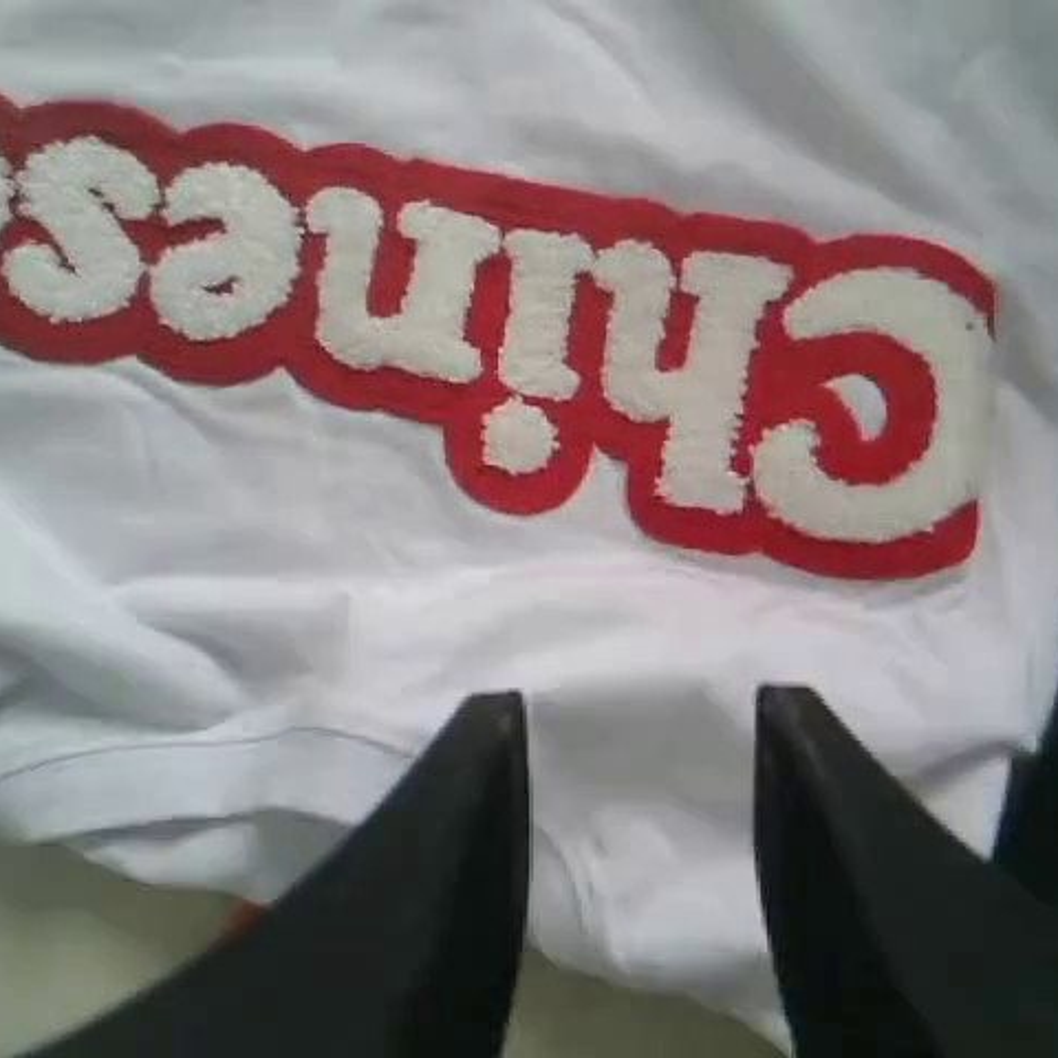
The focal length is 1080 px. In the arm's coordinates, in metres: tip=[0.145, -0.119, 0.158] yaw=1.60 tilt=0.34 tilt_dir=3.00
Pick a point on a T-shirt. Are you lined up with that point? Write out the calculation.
T-shirt: pixel (622, 362)
Where the gripper would land: (597, 595)
Gap right in the picture ≈ 0.007 m
Gap up in the picture ≈ 0.058 m
Picture right, in the arm's axes = (cos(yaw), sin(yaw)) = (cos(1.60), sin(1.60)) = (-0.029, 1.000)
Picture up, in the arm's axes = (-sin(yaw), cos(yaw)) = (-1.000, -0.029)
Move = gap right · picture right + gap up · picture up = 0.007 · (-0.029, 1.000) + 0.058 · (-1.000, -0.029) = (-0.058, 0.005) m
Goal = tip + move = (0.145, -0.119) + (-0.058, 0.005) = (0.087, -0.114) m
Distance to move = √((-0.058)² + 0.005²) = 0.058 m
Lined up (within 0.02 m)? 0.058 ≥ 0.02, so no
